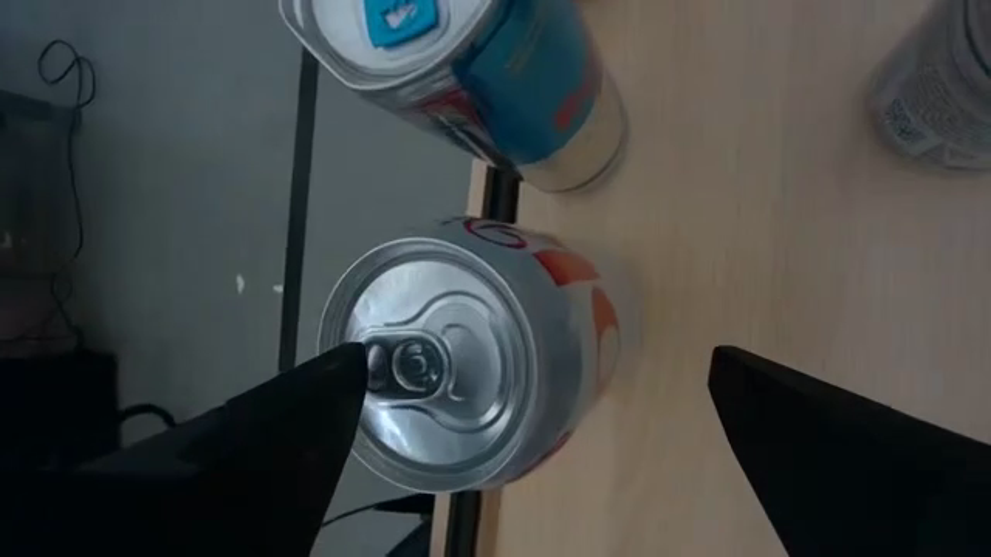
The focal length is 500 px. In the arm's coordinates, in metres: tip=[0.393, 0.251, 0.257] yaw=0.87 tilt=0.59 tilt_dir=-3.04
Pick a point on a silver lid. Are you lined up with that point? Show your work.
Silver lid: at (421, 302)
Spot straight below the gripper: (545, 370)
Error right in the image: about -0.016 m
Error up in the image: about 0.015 m
Image right, in the arm's axes = (cos(yaw), sin(yaw)) = (cos(0.87), sin(0.87)) = (0.645, 0.764)
Image up, in the arm's axes = (-sin(yaw), cos(yaw)) = (-0.764, 0.645)
Move = error right * image right + error up * image up = -0.016 * (0.645, 0.764) + 0.015 * (-0.764, 0.645) = (-0.022, -0.003) m
New position = tip + move = (0.393, 0.251) + (-0.022, -0.003) = (0.371, 0.248) m
Distance to move = sqrt((-0.022)^2 + (-0.003)^2) = 0.022 m
Lined up (within 0.02 m)? 0.022 >= 0.02, so no
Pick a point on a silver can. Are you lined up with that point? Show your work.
Silver can: at (931, 93)
Spot straight below the gripper: (545, 370)
Error right in the image: about 0.084 m
Error up in the image: about 0.067 m
Image right, in the arm's axes = (cos(yaw), sin(yaw)) = (cos(0.87), sin(0.87)) = (0.645, 0.764)
Image up, in the arm's axes = (-sin(yaw), cos(yaw)) = (-0.764, 0.645)
Move = error right * image right + error up * image up = 0.084 * (0.645, 0.764) + 0.067 * (-0.764, 0.645) = (0.003, 0.107) m
New position = tip + move = (0.393, 0.251) + (0.003, 0.107) = (0.396, 0.358) m
Distance to move = sqrt(0.003^2 + 0.107^2) = 0.107 m
Lined up (within 0.02 m)? 0.107 >= 0.02, so no
